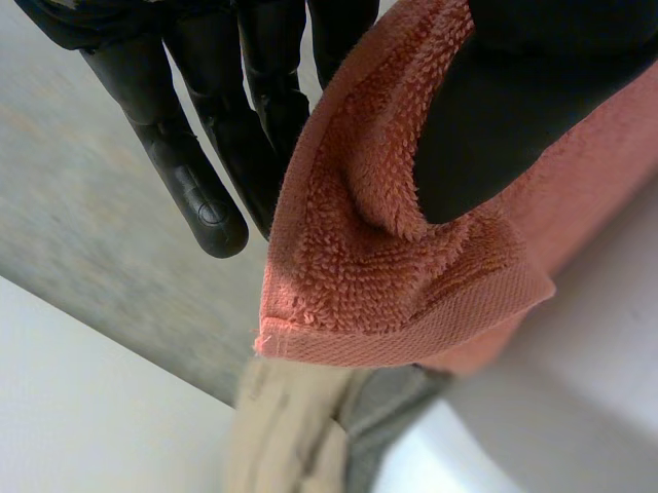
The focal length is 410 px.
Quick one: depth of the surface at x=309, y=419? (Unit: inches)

14.7 in

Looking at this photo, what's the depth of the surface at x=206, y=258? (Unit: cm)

70.9 cm

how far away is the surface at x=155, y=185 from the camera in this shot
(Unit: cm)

67.4 cm

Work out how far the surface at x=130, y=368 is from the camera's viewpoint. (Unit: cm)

65.5 cm

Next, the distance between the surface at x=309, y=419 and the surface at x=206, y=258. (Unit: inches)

16.3 in

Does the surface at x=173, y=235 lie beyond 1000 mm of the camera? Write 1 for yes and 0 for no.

0

